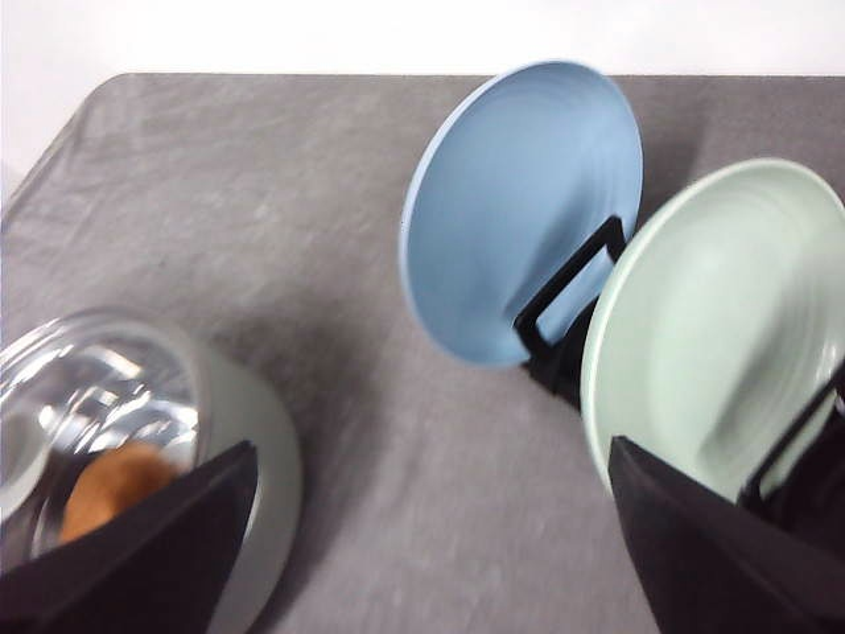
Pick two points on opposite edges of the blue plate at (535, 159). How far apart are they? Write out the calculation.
Physical size ≈ 19.3 cm
Edges: (419, 320), (614, 84)
Size in pixels = √((614 - 419)² + (320 - 84)²) = 306 px
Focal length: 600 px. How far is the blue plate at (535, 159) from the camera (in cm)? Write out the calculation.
Distance from the camera = focal length · physical size / size in pixels = 600 · 19.3 / 306 = 37.8 cm
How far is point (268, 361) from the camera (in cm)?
54.7
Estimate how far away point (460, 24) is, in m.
0.600
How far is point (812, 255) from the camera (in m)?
0.345
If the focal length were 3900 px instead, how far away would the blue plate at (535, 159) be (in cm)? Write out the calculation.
Distance from the camera = focal length · physical size / size in pixels = 3900 · 19.3 / 306 = 246.0 cm
